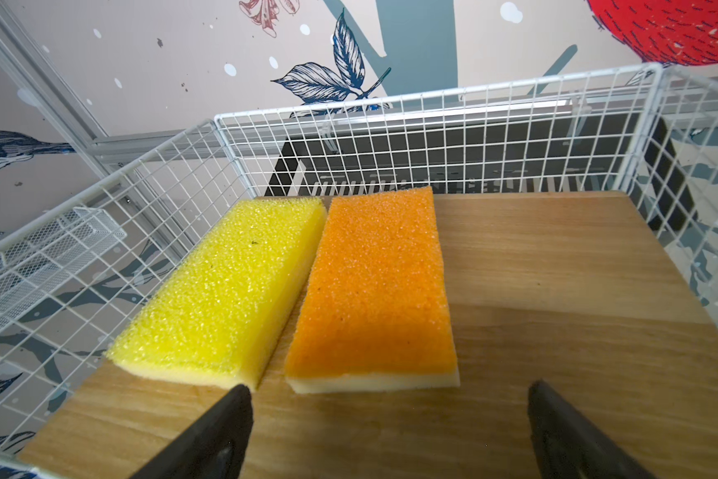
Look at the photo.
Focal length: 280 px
In a 1x2 grid whose cells are indexed by increasing x, which cell contains the yellow sponge at (202, 337), column 0 or column 1? Answer in JSON. -> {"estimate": "column 0"}
To centre the yellow sponge at (202, 337), which direction would be productive to pan, left or right? Answer in JSON. -> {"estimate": "left"}
